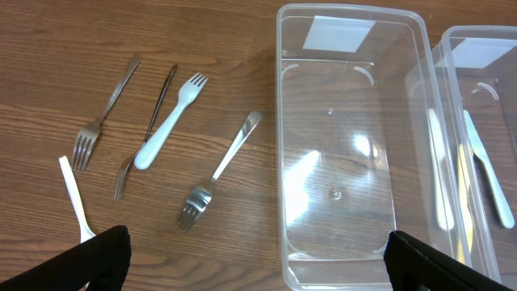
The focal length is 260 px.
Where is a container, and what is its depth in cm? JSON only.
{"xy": [367, 172], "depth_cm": 36.9}
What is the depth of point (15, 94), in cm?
35.7
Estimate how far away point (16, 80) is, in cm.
36.2
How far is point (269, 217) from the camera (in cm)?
34.3
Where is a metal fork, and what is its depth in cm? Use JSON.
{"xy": [89, 133], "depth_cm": 34.3}
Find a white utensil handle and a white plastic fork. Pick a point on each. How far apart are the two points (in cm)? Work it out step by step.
White utensil handle: pixel (148, 153), depth ≈ 34.5 cm
White plastic fork: pixel (192, 86), depth ≈ 37.4 cm
Offset across the image ≈ 10.8 cm
Depth offset = 37.4 - 34.5 = 2.9 cm
Distance = sqrt(offset across the image^2 + depth offset^2) = sqrt(10.8^2 + 2.9^2) = 11.2 cm
